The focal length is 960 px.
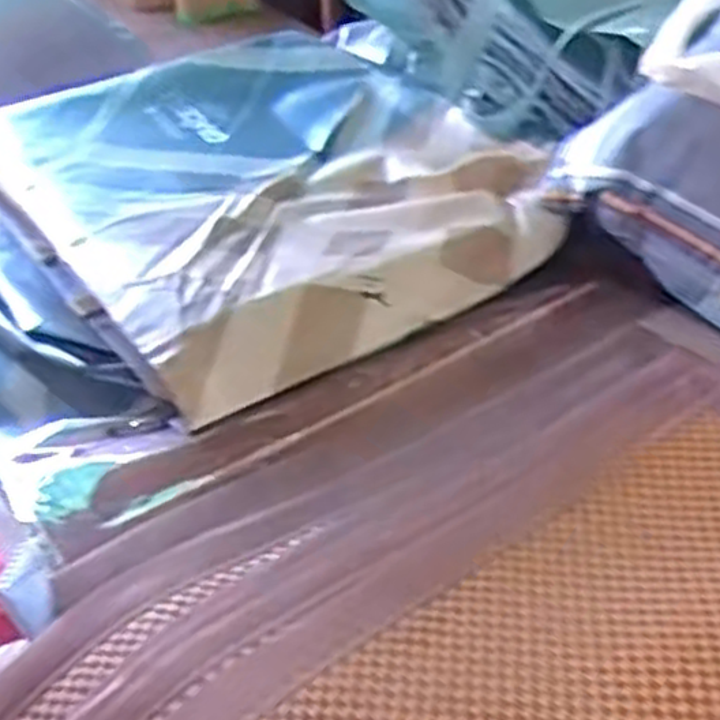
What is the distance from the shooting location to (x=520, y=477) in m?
0.548

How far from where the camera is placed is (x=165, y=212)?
31.51 inches

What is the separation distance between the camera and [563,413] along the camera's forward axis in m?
0.600

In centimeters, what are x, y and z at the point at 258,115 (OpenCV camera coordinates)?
(-10.6, -25.5, 98.9)

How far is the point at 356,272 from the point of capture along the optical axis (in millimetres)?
698

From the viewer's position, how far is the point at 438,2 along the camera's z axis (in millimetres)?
990

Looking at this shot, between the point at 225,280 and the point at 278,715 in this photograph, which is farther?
the point at 225,280

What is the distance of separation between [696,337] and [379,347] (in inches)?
8.79

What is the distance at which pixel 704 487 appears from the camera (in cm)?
52.6

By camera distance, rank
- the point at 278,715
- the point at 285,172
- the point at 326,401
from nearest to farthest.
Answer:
the point at 278,715
the point at 326,401
the point at 285,172

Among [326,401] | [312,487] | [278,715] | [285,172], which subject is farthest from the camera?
[285,172]

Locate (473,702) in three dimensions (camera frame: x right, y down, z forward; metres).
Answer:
(0.050, 0.152, 0.428)

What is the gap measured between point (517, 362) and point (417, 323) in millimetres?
77

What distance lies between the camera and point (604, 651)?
449 mm

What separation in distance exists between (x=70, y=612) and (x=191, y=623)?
72mm

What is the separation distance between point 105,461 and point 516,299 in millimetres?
318

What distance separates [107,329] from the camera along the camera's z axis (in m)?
0.780

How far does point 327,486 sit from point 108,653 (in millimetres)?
158

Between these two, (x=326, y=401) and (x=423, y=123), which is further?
(x=423, y=123)

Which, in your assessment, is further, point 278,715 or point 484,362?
point 484,362

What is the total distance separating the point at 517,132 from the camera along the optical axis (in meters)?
0.820

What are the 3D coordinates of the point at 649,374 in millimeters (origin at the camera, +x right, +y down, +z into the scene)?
(185, 9, 617)

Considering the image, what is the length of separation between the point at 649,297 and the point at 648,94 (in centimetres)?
15.0
